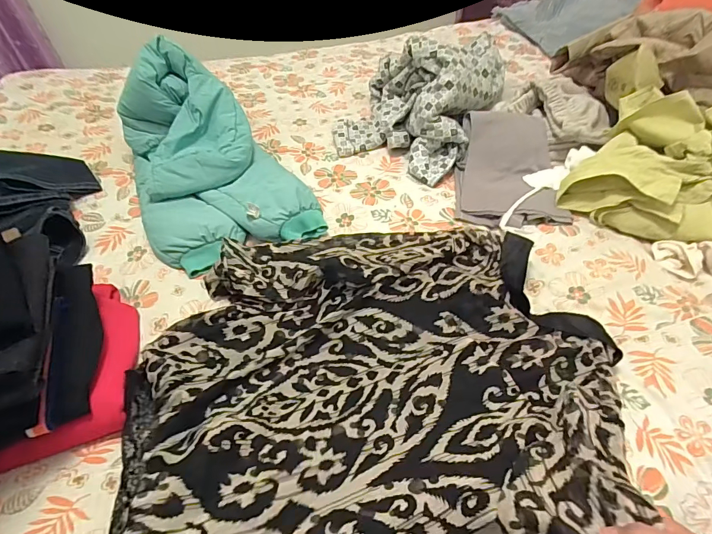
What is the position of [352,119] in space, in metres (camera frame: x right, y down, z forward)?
(-0.008, -0.354, 0.982)

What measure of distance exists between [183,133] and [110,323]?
0.398 metres

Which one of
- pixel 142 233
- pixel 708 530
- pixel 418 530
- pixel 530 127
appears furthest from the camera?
pixel 530 127

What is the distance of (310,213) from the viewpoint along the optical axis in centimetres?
71.6

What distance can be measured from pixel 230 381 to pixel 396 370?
0.213 metres

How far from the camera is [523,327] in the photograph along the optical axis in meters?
0.590

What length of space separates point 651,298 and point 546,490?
1.376 ft

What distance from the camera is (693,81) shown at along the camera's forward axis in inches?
31.12

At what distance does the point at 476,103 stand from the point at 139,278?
75.6 centimetres

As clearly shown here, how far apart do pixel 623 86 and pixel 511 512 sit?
0.841 m

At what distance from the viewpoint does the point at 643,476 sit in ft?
1.545

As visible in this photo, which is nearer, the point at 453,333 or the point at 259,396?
the point at 259,396

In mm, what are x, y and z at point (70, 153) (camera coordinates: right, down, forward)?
(-613, -243, 880)

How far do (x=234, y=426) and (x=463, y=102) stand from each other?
2.473 ft

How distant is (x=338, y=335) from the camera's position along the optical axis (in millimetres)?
594

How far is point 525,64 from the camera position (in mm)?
1213

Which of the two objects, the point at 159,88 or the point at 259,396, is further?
the point at 159,88

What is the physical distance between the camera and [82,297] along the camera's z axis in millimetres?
551

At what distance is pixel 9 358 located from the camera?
1.297ft

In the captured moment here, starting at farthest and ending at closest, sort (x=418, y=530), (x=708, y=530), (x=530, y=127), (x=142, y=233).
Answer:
(x=530, y=127) > (x=142, y=233) > (x=708, y=530) > (x=418, y=530)

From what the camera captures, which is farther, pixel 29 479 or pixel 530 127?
pixel 530 127

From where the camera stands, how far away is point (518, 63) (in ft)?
4.009

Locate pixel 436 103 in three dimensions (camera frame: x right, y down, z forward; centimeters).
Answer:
(16.1, -32.7, 82.0)
